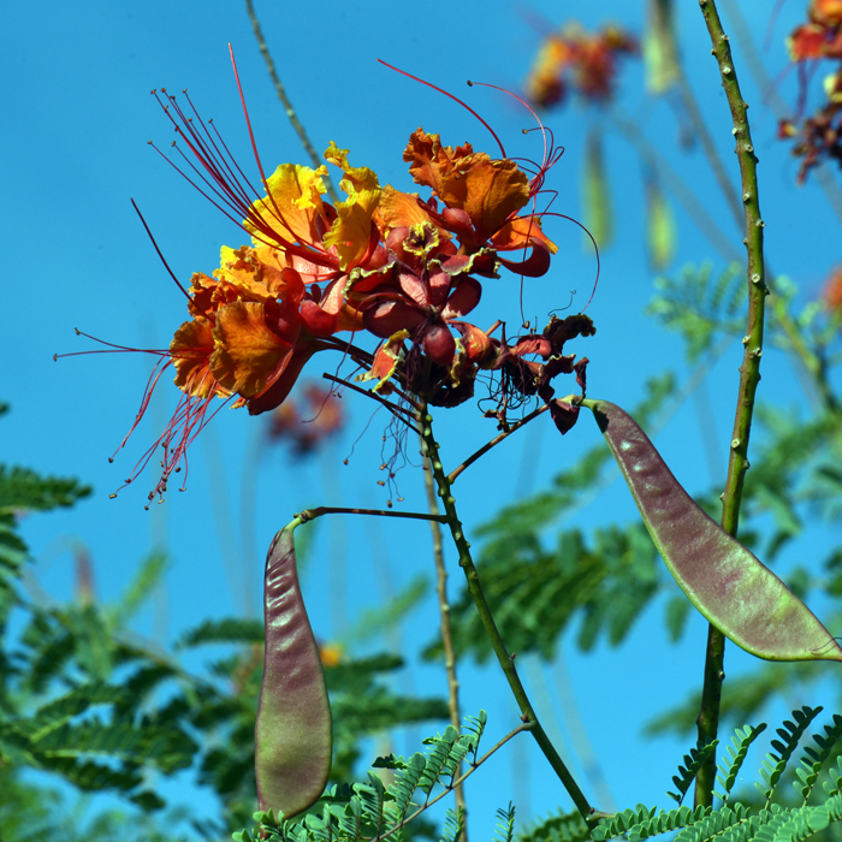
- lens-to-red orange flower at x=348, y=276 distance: 41.2 cm.
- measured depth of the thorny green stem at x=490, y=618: 36.8 cm.
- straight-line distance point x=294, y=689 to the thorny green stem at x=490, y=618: 5.6 cm.
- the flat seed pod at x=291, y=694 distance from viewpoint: 37.6 cm.
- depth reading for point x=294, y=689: 37.6 cm.
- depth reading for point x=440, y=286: 39.9 cm.
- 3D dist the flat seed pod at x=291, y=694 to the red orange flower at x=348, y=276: 12.1 cm.
